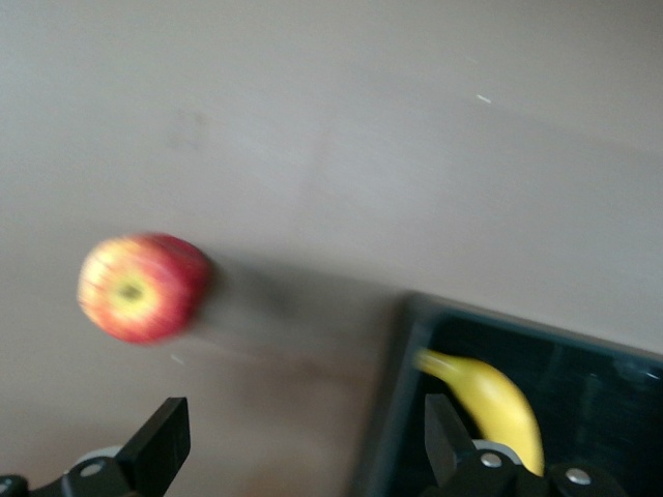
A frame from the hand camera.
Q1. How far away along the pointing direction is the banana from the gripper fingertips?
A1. 4.2 in.

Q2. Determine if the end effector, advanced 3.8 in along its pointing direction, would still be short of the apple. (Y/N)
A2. N.

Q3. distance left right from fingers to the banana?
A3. Right 4.5 in.

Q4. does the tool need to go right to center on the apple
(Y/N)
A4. N.

